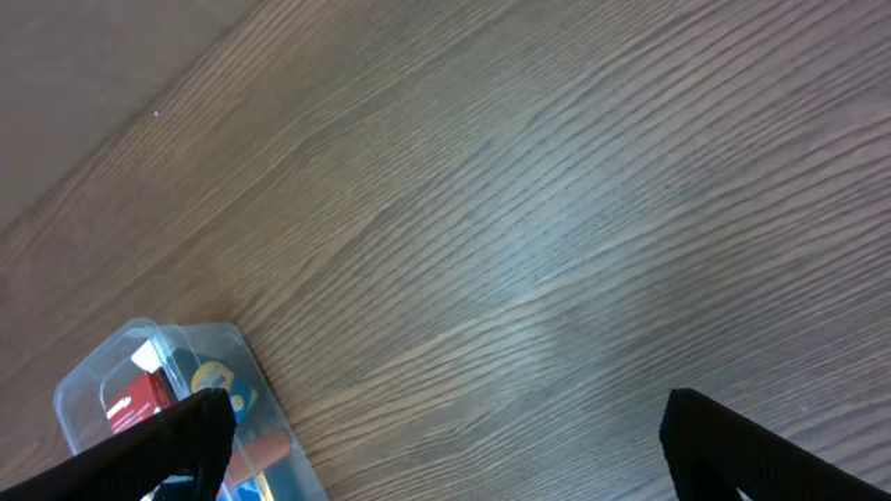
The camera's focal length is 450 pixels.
[request] How far do I need to slide sideways to line up with the red box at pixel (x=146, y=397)?
(a) left by 25.6 cm
(b) right by 25.6 cm
[reply] a
[request] Fingertips: closer than 18 cm to the container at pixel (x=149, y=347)?
(a) Yes
(b) No
[reply] b
[request] What is the forward (approach-axis) distance from the jaw tips to the red box?
(a) 22.5 cm
(b) 37.0 cm
(c) 8.3 cm
(d) 13.7 cm
[reply] a
